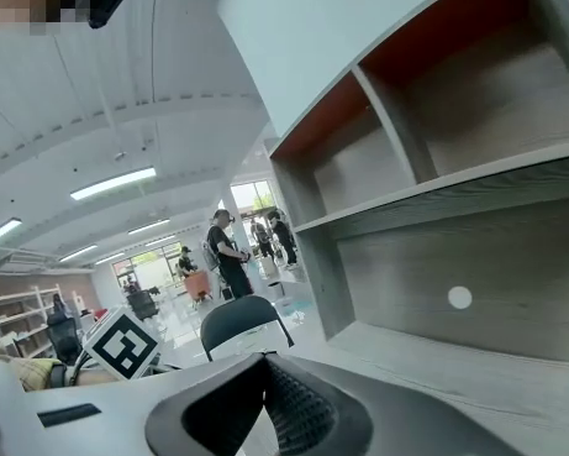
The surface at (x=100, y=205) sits 2.536 m from the camera.
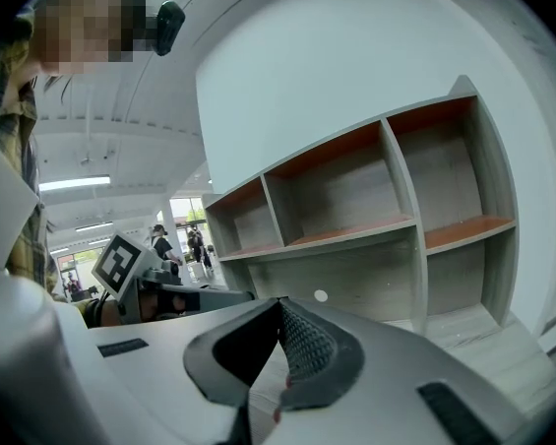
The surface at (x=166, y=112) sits 1.393 m from the camera.
